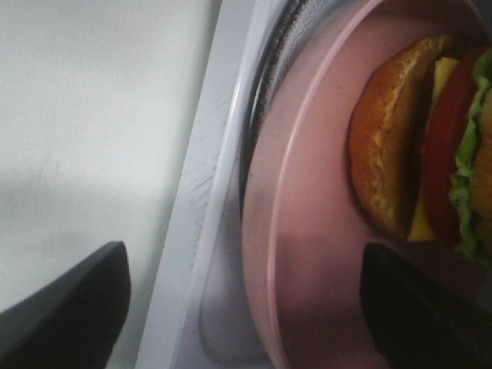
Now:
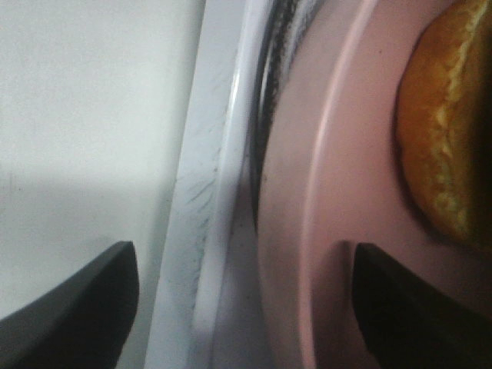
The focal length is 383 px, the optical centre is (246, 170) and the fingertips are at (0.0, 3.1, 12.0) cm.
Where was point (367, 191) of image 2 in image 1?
[324, 190]
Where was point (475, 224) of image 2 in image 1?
[400, 219]
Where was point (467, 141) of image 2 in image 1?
[395, 158]
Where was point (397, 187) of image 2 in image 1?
[347, 190]
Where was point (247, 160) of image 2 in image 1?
[237, 162]
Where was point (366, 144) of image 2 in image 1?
[325, 156]
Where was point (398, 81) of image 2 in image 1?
[351, 111]
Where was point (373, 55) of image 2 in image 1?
[333, 90]
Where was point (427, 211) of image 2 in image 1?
[367, 208]
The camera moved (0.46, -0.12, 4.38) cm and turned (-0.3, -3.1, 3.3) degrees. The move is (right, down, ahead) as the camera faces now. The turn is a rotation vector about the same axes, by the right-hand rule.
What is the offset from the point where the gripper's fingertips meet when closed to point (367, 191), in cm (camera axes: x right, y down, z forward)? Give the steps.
Match in image 1: (324, 190)
Lens distortion: small
Corrected for the turn = (324, 190) rotated by (0.3, 3.1, -3.3) degrees = (347, 183)
Disparity in x = 347 - 367 = -20 px
Pixels from centre = 347 - 246 = 101 px
Depth = (focal length × move right - pixels from centre × move ahead) / disparity = (383 × 0.46 - 101 × 4.38) / (-20) = (176.18 - 442.38) / (-20) = -266.2 / (-20) = 13.3 cm
Right of the camera = (x - centre x) × depth / focal length = (367 - 246) × 13.3 / 383 = 4.2 cm
Down from the camera = (y - centre y) × depth / focal length = (191 - 170) × 13.3 / 383 = 0.7 cm
Offset = (right, down, depth) - fingertips = (4.2, 0.7, 13.3) - (0.0, 3.1, 12.0) = (4.2, -2.4, 1.3) cm
Would the fingertips close on that exact spot? no
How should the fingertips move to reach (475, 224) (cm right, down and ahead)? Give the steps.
Match in image 1: (400, 219)
Lens distortion: small
Corrected for the turn = (400, 219) rotated by (0.3, 3.1, -3.3) degrees = (427, 208)
Disparity in x = 427 - 475 = -48 px
Pixels from centre = 427 - 246 = 181 px
Depth = (focal length × move right - pixels from centre × move ahead) / disparity = (383 × 0.46 - 181 × 4.38) / (-48) = (176.18 - 792.78) / (-48) = -616.6 / (-48) = 12.8 cm
Right of the camera = (x - centre x) × depth / focal length = (475 - 246) × 12.8 / 383 = 7.7 cm
Down from the camera = (y - centre y) × depth / focal length = (224 - 170) × 12.8 / 383 = 1.8 cm
Offset = (right, down, depth) - fingertips = (7.7, 1.8, 12.8) - (0.0, 3.1, 12.0) = (7.7, -1.3, 0.8) cm
Would the fingertips close on that exact spot? no
